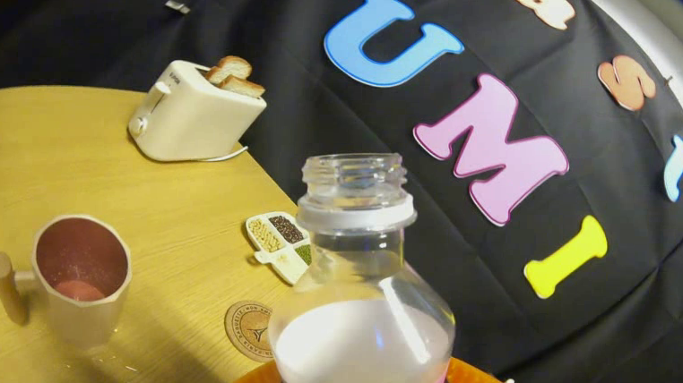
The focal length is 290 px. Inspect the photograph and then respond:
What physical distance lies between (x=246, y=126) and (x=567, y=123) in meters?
0.798

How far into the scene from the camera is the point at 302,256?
50.4cm

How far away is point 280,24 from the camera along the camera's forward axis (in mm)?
720

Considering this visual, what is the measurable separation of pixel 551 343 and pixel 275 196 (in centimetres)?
102.9

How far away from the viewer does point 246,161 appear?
71.7 cm

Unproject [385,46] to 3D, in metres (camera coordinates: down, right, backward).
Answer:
(-0.441, 0.102, -0.679)

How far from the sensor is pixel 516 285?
0.687 metres

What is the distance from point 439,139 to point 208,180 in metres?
0.530

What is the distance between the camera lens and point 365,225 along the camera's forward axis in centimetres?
8.1

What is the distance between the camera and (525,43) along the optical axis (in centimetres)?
60.6

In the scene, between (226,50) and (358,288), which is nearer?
(358,288)

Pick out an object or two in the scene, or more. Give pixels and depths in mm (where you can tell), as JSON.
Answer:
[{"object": "black cloth wall", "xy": [577, 348], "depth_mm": 591}, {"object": "light wooden table", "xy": [57, 141]}, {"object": "round brown coaster", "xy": [247, 329], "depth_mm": 297}, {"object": "clear plastic bottle", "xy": [362, 320]}, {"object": "cream toaster", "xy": [194, 115], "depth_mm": 396}, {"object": "peg-like handle", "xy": [9, 290]}]

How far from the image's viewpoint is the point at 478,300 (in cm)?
71.4

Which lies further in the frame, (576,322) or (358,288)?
(576,322)

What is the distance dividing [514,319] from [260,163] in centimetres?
92.0

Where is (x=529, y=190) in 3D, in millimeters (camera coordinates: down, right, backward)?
(-21, 484, -655)

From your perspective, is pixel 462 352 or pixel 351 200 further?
pixel 462 352

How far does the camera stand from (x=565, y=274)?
2.137 feet
